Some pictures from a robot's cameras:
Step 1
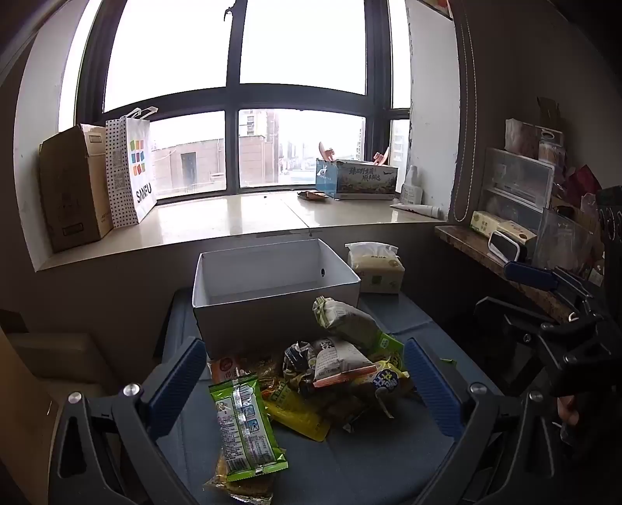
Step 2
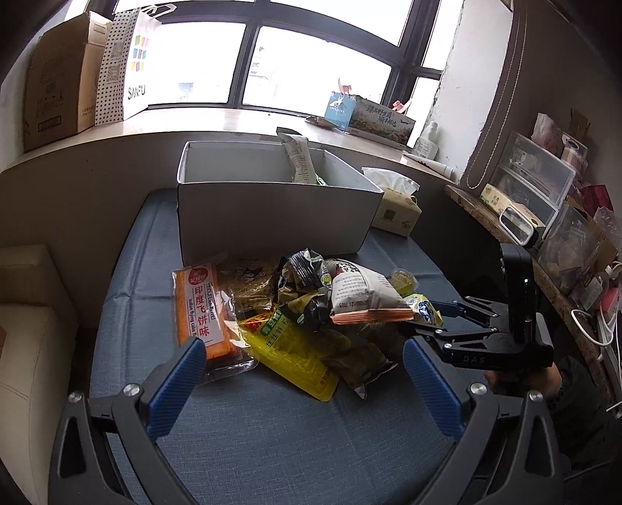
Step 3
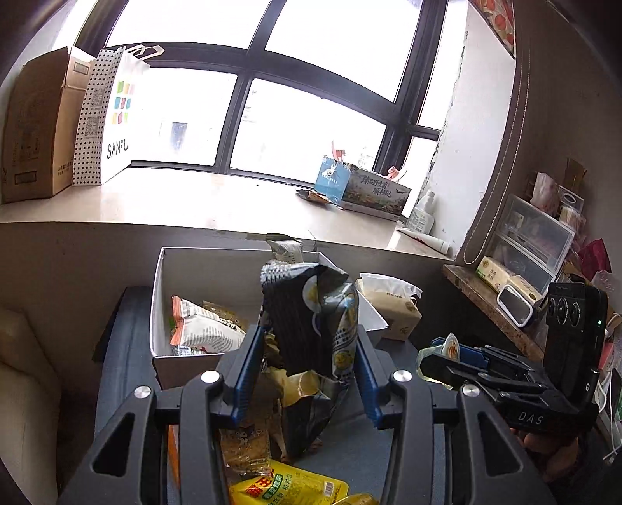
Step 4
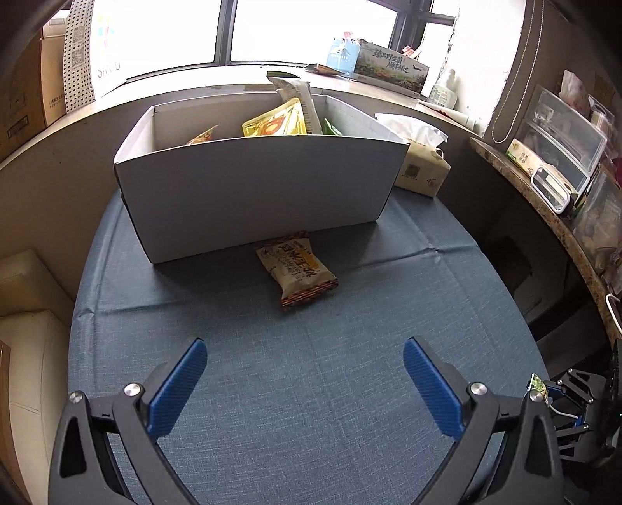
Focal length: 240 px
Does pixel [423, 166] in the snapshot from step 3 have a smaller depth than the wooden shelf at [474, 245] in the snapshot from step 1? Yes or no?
No.

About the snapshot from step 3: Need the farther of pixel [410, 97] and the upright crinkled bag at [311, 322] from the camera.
Pixel [410, 97].

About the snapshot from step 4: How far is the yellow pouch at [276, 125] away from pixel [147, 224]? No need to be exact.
Roughly 20 cm.

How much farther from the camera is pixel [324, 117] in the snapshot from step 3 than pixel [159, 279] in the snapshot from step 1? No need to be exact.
32 cm.

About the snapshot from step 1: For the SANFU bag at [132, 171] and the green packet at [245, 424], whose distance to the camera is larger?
The SANFU bag.

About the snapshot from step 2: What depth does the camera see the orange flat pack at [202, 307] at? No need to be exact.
Roughly 23 cm.

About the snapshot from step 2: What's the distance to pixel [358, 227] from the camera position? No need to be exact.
Roughly 37 cm.

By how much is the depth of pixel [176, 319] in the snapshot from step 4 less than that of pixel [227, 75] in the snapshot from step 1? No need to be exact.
57 cm.

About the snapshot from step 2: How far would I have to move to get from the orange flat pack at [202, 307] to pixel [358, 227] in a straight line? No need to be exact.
Roughly 26 cm.

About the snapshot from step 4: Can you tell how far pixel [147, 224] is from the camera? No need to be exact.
Roughly 18 cm.

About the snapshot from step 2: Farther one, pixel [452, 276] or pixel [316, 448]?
Pixel [452, 276].

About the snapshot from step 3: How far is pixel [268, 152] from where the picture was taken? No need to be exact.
Roughly 89 cm.

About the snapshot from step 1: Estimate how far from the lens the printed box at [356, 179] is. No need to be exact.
Roughly 93 cm.

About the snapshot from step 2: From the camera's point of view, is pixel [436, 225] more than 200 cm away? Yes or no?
No.

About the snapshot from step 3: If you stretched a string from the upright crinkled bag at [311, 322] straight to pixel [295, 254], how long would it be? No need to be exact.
Roughly 29 cm.

